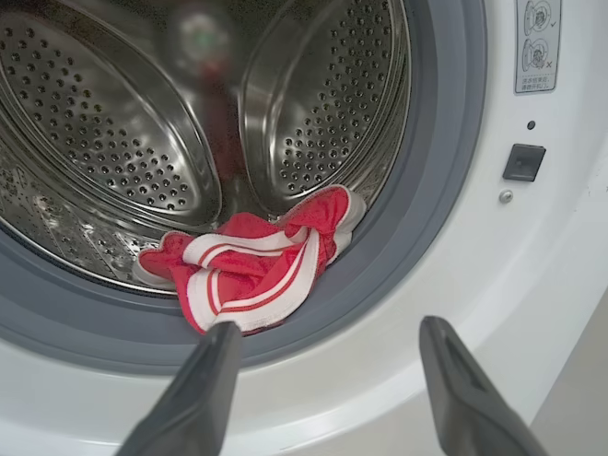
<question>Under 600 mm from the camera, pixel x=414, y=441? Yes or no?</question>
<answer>Yes.</answer>
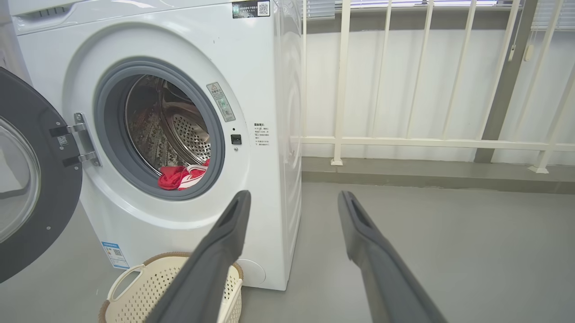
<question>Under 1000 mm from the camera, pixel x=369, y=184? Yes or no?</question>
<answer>No.</answer>
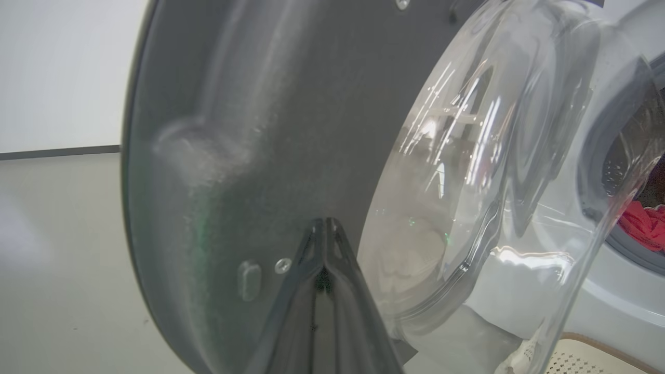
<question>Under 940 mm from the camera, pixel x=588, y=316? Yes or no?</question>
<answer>Yes.</answer>
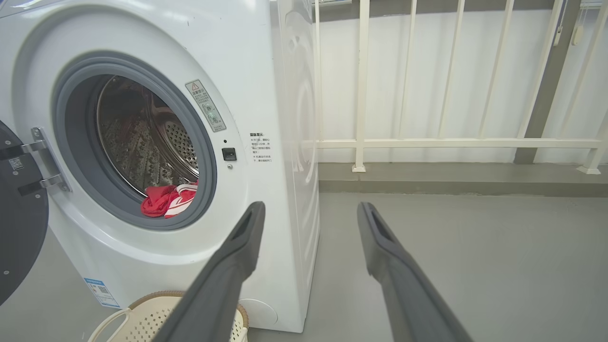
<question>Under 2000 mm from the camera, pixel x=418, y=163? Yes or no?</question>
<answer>Yes.</answer>
